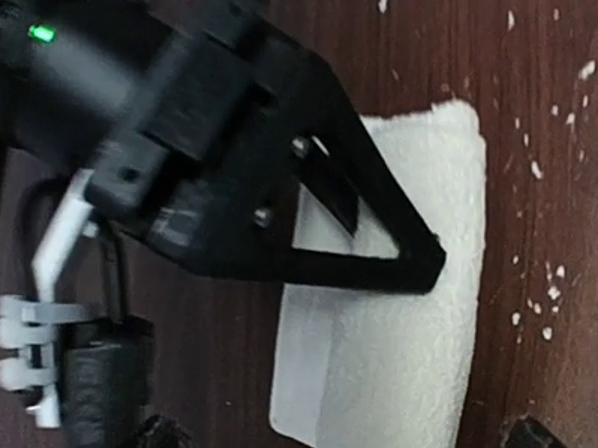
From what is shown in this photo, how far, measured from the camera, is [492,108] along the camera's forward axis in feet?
0.624

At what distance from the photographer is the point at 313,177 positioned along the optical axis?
0.180 metres

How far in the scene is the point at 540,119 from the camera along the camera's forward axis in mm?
179

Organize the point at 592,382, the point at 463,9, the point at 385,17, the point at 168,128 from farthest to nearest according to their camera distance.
the point at 385,17, the point at 463,9, the point at 592,382, the point at 168,128

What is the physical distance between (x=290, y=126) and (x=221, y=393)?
0.160m

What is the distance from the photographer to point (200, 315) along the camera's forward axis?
252mm

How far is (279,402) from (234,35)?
0.537 ft

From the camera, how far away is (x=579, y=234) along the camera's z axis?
0.542ft

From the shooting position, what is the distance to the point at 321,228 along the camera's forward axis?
8.62 inches

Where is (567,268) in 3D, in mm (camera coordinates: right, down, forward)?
(97, 18, 166)

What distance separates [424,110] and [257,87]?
10.6 cm

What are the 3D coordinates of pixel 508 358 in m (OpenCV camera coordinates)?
(0.077, 0.051, 0.172)

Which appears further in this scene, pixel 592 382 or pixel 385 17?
pixel 385 17

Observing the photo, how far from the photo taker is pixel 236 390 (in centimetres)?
23.3

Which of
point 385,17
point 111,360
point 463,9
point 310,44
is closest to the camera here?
point 111,360

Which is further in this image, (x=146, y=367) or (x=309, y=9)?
(x=309, y=9)

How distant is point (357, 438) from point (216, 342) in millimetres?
101

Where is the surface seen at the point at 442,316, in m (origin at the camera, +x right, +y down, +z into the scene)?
(0.047, 0.031, 0.159)

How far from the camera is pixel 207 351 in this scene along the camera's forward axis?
246 mm

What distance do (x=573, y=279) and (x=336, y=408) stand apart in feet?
0.319

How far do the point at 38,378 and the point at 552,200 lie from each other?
180mm

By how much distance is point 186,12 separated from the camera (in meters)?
0.304
